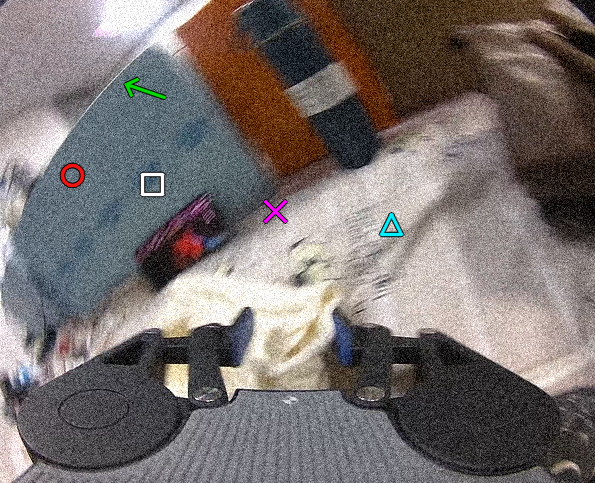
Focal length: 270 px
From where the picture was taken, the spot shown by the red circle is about 12in away.
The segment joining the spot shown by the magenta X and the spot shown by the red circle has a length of 12in.
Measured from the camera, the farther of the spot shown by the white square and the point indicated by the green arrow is the spot shown by the white square.
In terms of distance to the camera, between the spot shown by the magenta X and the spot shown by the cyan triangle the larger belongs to the spot shown by the magenta X.
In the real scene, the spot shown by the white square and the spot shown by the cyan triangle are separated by 12in, point to point.
